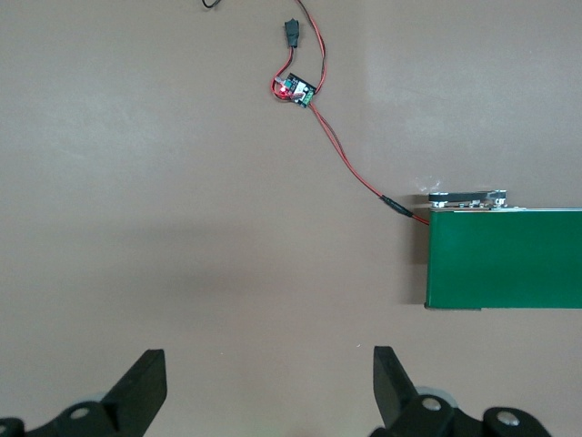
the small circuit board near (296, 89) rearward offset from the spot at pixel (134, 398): 0.43 meters
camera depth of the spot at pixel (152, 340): 0.65 meters
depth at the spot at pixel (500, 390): 0.63 meters
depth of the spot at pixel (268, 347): 0.64 meters
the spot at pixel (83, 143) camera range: 0.60 meters
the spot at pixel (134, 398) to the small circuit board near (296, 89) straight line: 0.51 meters
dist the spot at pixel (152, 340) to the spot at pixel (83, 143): 0.37 meters
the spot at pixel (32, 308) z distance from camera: 0.65 meters
